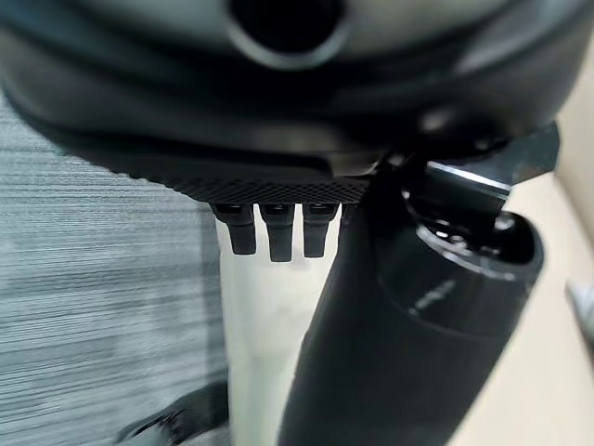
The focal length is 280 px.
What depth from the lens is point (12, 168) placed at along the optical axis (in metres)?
0.58

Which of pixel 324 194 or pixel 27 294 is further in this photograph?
pixel 27 294

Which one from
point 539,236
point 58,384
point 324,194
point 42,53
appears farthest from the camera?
point 58,384

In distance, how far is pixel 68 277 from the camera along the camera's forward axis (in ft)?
1.88

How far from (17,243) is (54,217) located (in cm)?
7.9

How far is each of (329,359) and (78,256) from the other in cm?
70.5

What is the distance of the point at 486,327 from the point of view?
0.202 feet

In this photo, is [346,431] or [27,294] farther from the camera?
[27,294]

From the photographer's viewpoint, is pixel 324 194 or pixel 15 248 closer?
pixel 324 194

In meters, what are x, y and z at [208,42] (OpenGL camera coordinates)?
(-0.016, 0.029, -0.043)

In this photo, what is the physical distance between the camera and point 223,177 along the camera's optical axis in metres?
0.07

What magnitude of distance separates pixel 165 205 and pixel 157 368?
0.36 m

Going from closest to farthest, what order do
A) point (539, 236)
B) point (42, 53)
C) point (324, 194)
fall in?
point (42, 53)
point (539, 236)
point (324, 194)

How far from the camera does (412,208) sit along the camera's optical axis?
6.5 cm

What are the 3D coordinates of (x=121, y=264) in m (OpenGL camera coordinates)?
(-0.412, -0.066, -0.614)

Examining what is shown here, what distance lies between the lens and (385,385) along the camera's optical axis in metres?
0.07

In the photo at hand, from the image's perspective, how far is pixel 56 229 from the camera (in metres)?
0.59

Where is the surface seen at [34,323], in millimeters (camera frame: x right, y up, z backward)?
(-530, -173, -537)

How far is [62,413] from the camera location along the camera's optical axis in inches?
20.45

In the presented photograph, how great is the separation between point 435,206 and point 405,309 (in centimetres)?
2.5

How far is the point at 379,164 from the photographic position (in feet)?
0.22

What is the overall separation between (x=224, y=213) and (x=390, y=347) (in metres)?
0.09

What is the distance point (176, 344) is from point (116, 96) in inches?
26.78
